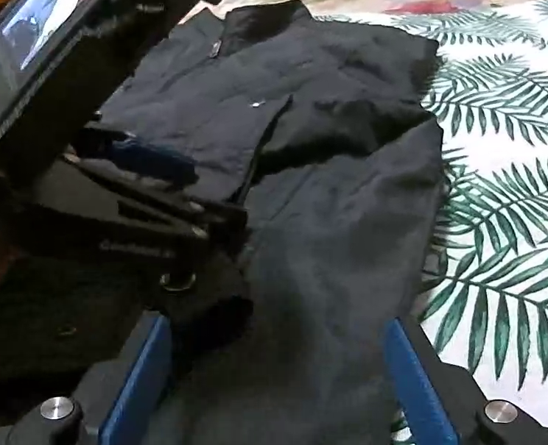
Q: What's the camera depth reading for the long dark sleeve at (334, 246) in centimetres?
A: 21.2 centimetres
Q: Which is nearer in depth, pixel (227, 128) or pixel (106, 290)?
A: pixel (106, 290)
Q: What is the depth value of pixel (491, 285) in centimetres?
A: 20.8 centimetres
